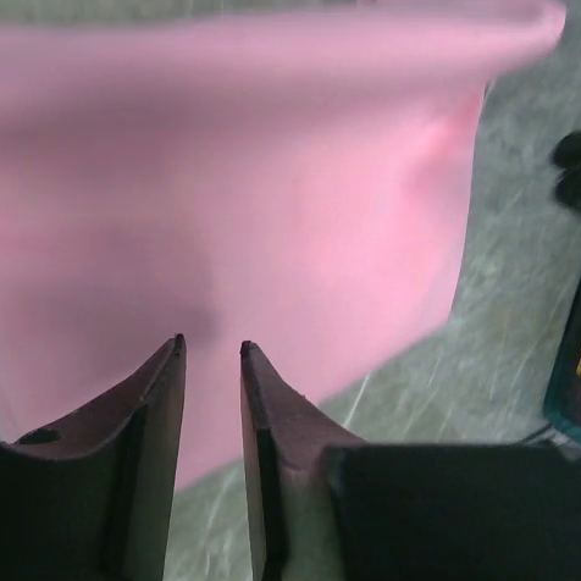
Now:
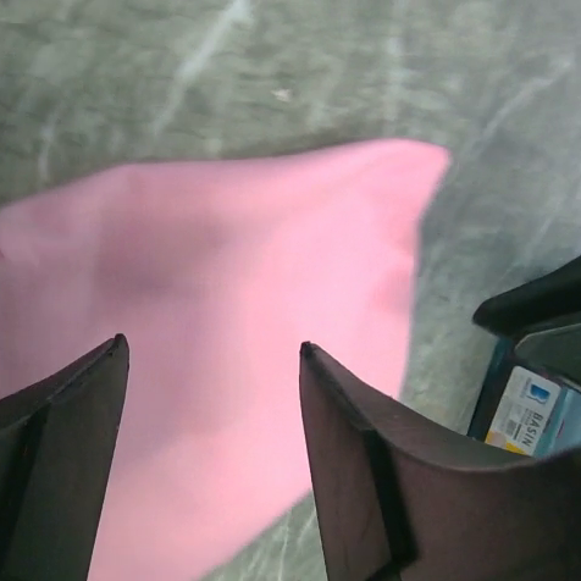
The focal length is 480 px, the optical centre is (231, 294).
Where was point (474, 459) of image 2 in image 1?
on the gripper
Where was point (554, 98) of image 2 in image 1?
out of view
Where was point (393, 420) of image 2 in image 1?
on the gripper
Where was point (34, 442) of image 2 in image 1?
on the gripper
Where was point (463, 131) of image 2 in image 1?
out of view
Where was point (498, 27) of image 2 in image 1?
out of view
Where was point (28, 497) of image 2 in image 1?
on the gripper
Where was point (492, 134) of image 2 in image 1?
out of view
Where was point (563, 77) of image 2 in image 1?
out of view
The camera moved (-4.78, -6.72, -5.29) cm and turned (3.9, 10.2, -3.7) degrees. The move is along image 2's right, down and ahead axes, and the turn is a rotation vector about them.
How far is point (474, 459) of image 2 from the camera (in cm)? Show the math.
Match in image 1: it moves with the camera, so can't triangulate
Estimated depth ~ 6.3 cm
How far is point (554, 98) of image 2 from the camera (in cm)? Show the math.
Match in image 1: out of view, so can't triangulate
Estimated depth ~ 43.0 cm
